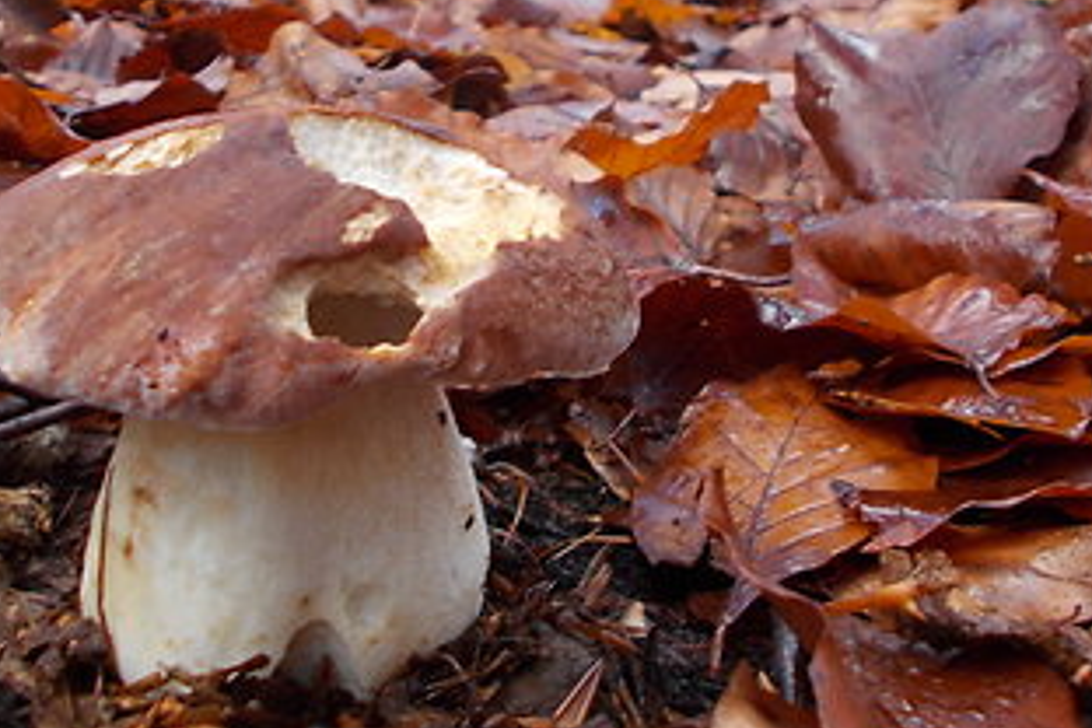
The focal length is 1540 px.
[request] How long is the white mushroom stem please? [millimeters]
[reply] 59 millimeters
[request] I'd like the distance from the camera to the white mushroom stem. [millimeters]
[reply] 225 millimeters
